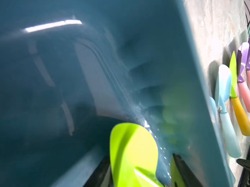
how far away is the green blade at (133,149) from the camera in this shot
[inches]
It's about 4 in away.
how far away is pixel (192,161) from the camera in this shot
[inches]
It's about 5 in away.
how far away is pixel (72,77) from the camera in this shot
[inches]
It's about 4 in away.
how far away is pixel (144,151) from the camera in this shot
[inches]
It's about 5 in away.
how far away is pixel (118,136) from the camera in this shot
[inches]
It's about 4 in away.
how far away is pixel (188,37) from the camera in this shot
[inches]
It's about 3 in away.
